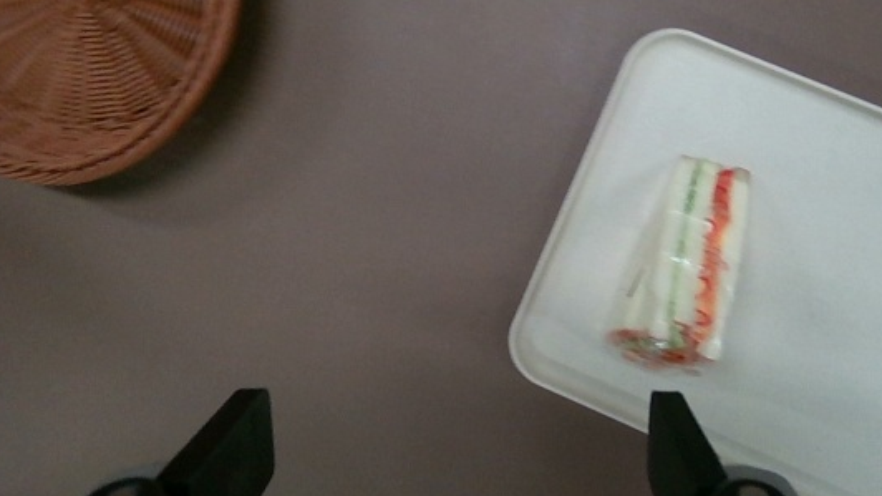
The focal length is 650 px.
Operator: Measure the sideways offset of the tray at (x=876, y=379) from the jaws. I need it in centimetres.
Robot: 25.9 centimetres to the right
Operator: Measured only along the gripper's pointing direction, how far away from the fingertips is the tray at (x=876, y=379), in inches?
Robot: 9.9 inches
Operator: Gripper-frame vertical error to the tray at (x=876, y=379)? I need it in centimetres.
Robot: 11.7 centimetres down
